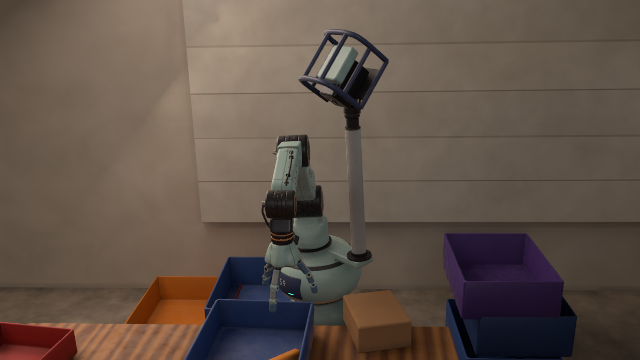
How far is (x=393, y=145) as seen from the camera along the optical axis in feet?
11.562

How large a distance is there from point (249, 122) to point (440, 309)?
1673 mm

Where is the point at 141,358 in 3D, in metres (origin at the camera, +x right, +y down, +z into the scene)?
(-0.579, 0.579, 1.853)

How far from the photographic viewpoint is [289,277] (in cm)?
209.6

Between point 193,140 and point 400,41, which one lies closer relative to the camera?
point 400,41

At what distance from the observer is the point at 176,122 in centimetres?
357.9

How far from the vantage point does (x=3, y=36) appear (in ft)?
11.369

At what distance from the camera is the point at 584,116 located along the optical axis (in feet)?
11.210

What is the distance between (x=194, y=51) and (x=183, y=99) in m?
0.312

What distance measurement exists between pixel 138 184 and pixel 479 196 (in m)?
2.188

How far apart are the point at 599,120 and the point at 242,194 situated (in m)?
2.229

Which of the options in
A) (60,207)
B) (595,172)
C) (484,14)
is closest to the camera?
(484,14)

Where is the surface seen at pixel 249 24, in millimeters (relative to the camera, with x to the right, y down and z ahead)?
(-412, -909, 3344)

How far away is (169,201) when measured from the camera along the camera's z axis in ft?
12.277

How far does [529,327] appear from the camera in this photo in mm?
2700

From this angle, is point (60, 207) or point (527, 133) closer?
point (527, 133)

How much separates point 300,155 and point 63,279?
297.7 cm

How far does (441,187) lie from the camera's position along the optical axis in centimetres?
359.2

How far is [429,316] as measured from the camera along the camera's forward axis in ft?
11.568

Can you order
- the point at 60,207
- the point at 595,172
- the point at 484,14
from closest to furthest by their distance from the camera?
the point at 484,14 → the point at 595,172 → the point at 60,207

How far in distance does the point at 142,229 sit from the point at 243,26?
150.5cm

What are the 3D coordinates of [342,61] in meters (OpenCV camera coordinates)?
(0.069, -0.362, 1.748)
